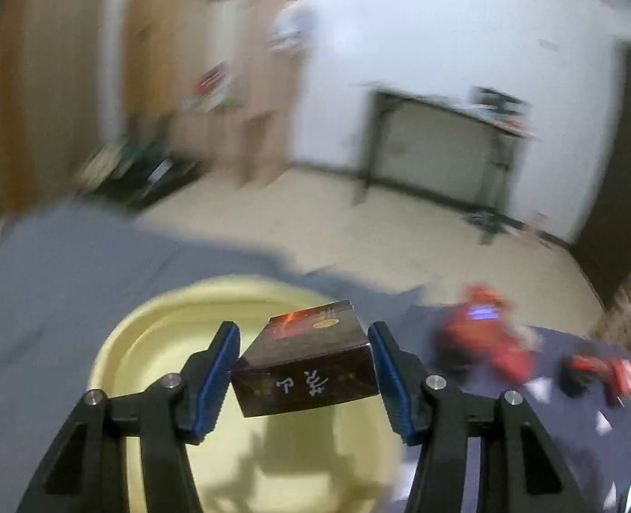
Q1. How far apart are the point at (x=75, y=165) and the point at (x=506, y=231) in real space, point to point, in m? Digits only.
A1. 3.38

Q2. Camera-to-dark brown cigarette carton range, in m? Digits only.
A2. 0.09

